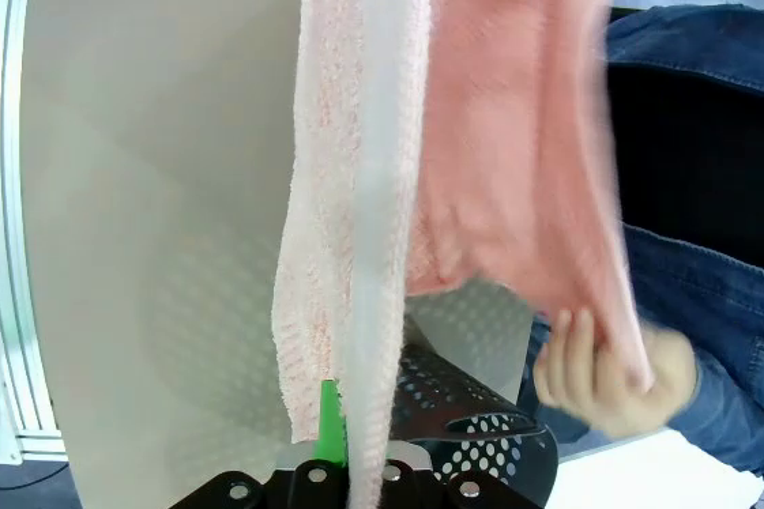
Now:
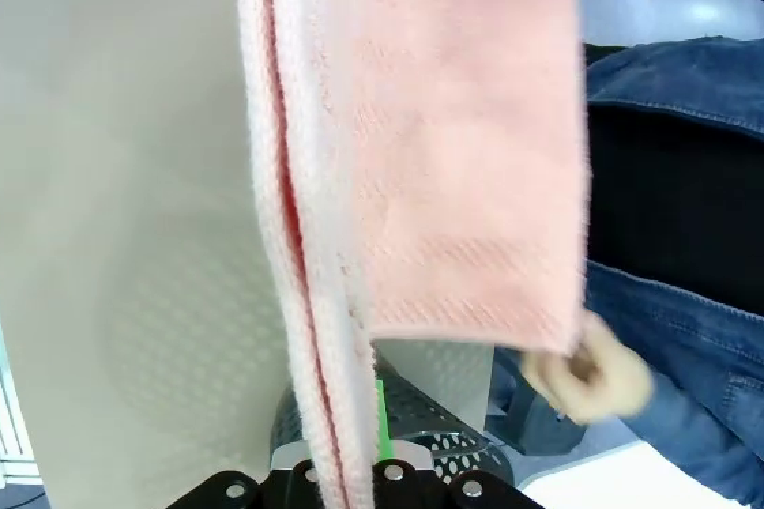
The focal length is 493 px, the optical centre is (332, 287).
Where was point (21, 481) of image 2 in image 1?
[39, 457]
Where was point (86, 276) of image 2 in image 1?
[129, 245]
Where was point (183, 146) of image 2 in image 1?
[238, 115]
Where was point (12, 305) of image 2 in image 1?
[47, 273]
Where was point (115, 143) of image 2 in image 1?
[166, 108]
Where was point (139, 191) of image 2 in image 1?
[190, 159]
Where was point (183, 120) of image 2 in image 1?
[239, 88]
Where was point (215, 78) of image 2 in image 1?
[274, 47]
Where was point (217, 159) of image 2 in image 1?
[272, 130]
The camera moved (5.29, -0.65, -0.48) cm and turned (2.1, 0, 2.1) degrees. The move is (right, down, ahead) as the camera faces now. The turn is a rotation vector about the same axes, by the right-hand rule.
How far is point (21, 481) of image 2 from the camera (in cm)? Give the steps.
Same point in image 1: (39, 457)
Lens distortion: too large to triangulate
Depth ≈ 65.4 cm
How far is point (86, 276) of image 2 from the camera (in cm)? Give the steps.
Same point in image 1: (129, 245)
Lens distortion: too large to triangulate
Depth ≈ 47.9 cm
